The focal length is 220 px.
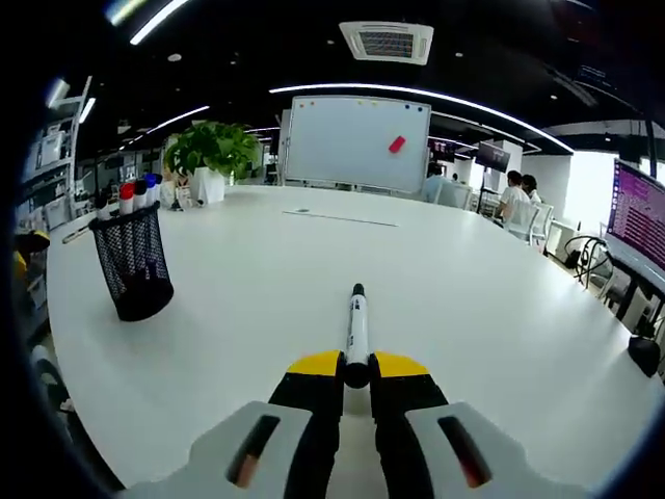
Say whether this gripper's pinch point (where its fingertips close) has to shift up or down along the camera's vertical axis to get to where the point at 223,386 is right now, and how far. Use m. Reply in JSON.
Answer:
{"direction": "down", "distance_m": 0.030}

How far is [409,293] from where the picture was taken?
236 mm

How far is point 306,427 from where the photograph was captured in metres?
0.046

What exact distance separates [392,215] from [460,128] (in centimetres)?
591.1

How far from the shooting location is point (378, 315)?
0.645ft

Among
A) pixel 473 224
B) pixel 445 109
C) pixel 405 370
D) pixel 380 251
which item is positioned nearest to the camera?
pixel 405 370

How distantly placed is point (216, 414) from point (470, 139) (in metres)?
6.628

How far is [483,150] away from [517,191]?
2.956 feet

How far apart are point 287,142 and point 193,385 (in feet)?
4.875

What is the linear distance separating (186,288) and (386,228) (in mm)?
406

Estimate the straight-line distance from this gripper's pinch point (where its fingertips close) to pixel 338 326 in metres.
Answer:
0.054

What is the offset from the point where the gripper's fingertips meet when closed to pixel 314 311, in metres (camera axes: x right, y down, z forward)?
(-0.043, -0.003, 0.067)

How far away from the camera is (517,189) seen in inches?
81.11

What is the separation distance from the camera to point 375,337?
0.170 m

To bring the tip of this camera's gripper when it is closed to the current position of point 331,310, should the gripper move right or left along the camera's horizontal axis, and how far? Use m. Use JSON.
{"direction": "left", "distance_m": 0.027}

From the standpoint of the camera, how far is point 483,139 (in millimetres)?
4671

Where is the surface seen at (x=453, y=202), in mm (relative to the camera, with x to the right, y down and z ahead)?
(1234, -609, 2321)

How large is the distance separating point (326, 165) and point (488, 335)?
1.341m

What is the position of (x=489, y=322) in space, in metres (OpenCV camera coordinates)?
(0.148, 0.072, 0.188)

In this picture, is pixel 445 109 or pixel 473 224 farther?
pixel 445 109

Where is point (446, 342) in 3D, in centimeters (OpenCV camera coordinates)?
(8.4, 7.6, 16.4)

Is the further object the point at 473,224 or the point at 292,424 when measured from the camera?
the point at 473,224

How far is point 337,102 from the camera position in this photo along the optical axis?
114.5cm

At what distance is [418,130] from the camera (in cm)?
112.3

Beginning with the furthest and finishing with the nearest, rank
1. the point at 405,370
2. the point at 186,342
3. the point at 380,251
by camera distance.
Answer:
the point at 380,251, the point at 186,342, the point at 405,370

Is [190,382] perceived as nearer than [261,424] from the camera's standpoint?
No

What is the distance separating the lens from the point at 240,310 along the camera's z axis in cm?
18.1
